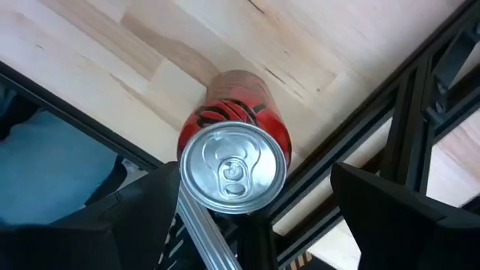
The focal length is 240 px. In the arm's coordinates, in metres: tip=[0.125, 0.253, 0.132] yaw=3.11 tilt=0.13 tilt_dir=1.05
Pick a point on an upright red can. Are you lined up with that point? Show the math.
Upright red can: pixel (234, 166)
Where the gripper would land: (261, 156)
Gap right in the picture ≈ -0.014 m
Gap up in the picture ≈ -0.005 m
Picture right, in the arm's axes = (cos(yaw), sin(yaw)) = (cos(3.11), sin(3.11)) = (-1.000, 0.032)
Picture up, in the arm's axes = (-sin(yaw), cos(yaw)) = (-0.032, -1.000)
Move = gap right * picture right + gap up * picture up = -0.014 * (-1.000, 0.032) + (-0.005) * (-0.032, -1.000) = (0.014, 0.005) m
Goal = tip + move = (0.125, 0.253) + (0.014, 0.005) = (0.139, 0.258) m
Distance to move = sqrt(0.014^2 + 0.005^2) = 0.015 m
Lined up (within 0.02 m)? 0.015 < 0.02, so yes
